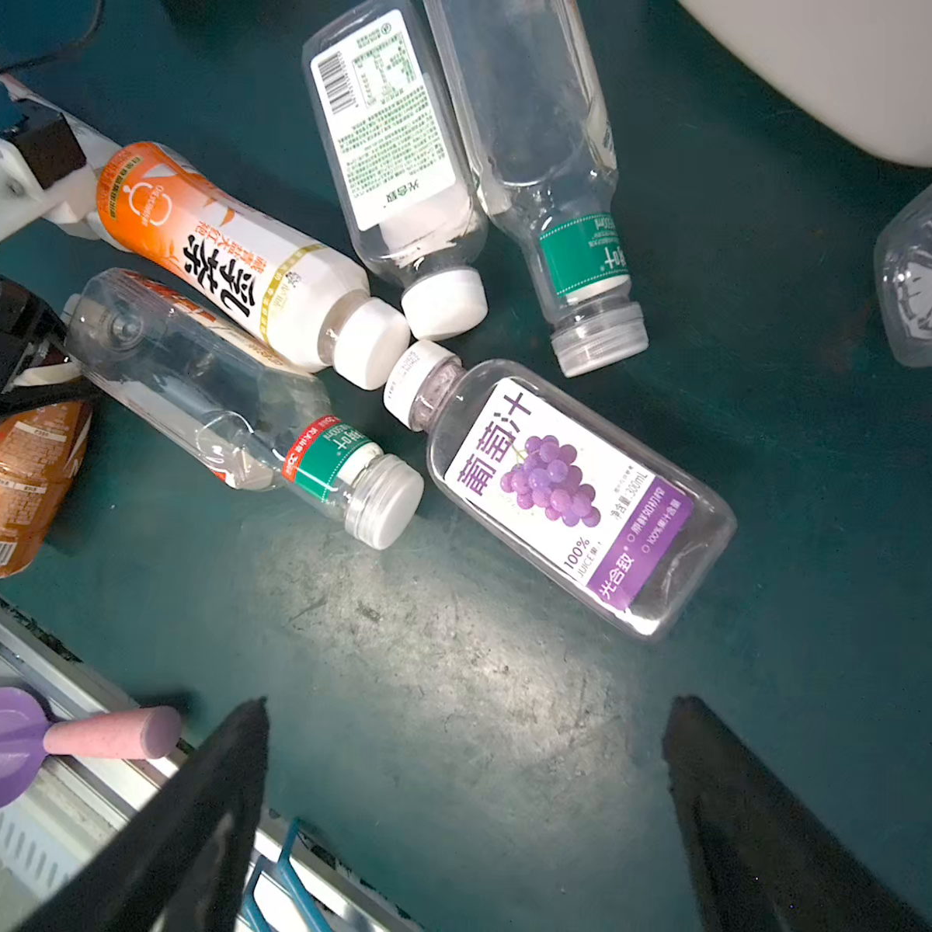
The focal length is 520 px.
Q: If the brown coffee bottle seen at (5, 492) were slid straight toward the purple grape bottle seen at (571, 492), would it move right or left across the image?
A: Right
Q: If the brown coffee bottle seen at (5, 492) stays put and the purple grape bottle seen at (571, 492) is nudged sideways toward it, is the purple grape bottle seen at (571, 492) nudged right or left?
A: Left
